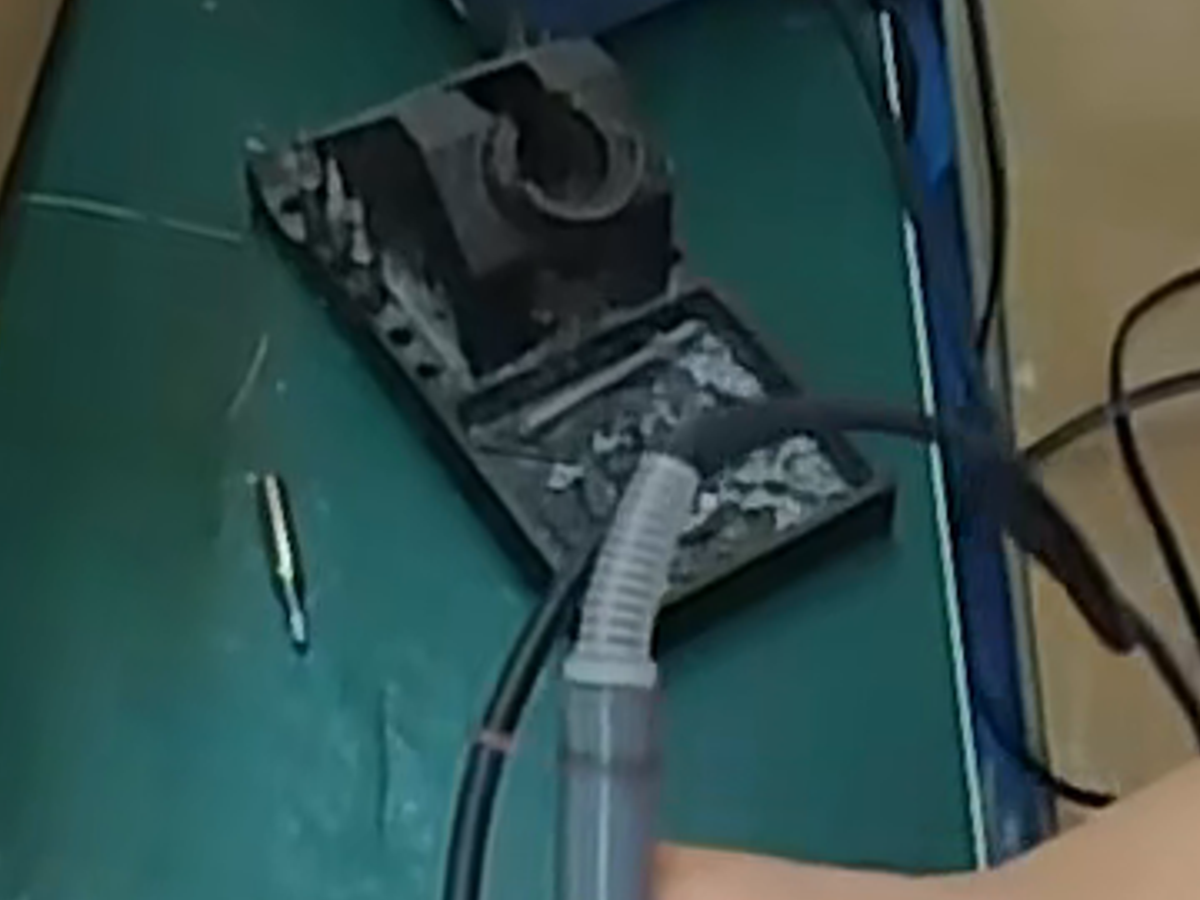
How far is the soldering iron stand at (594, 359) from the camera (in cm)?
45.9
